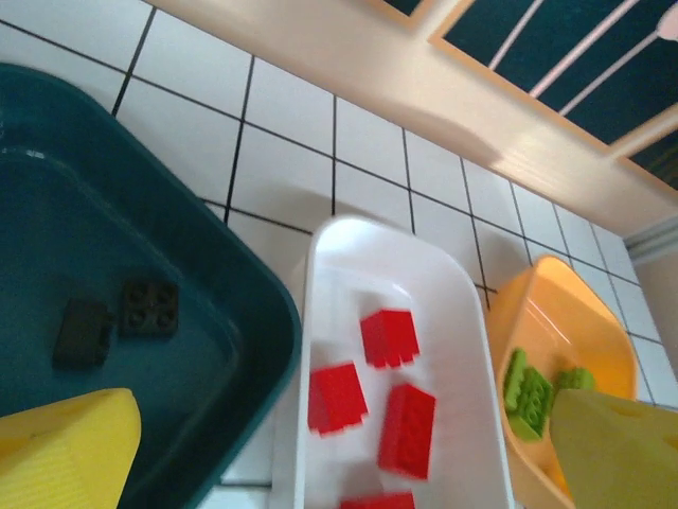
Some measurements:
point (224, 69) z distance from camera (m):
0.409
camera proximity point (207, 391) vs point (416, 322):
point (207, 391)
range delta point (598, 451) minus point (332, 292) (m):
-0.277
